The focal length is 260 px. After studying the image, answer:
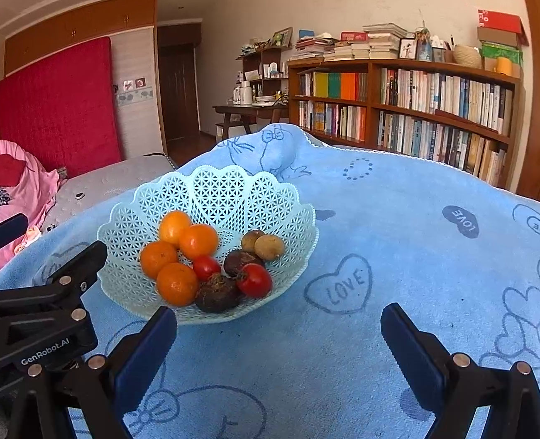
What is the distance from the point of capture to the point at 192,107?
496.4 cm

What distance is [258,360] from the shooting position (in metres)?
0.168

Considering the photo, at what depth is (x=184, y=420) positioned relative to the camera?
0.410 ft

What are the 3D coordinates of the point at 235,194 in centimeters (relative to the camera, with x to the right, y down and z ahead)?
(-4.3, -3.1, 31.8)

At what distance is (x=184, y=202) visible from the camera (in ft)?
1.010

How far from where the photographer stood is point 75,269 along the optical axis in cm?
11.0

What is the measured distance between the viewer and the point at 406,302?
7.96 inches

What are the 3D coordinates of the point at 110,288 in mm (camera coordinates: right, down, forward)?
(-131, 54, 174)

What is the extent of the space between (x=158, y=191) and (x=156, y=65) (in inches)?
143.43

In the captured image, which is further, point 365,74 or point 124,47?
point 124,47

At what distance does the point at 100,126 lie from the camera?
251.8 centimetres

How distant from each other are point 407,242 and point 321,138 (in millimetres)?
1655

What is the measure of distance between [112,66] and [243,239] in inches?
144.13

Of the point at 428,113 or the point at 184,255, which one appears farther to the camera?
the point at 428,113

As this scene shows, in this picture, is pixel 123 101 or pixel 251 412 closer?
pixel 251 412

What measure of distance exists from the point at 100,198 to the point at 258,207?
150.4 centimetres

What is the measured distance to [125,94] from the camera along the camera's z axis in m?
2.792
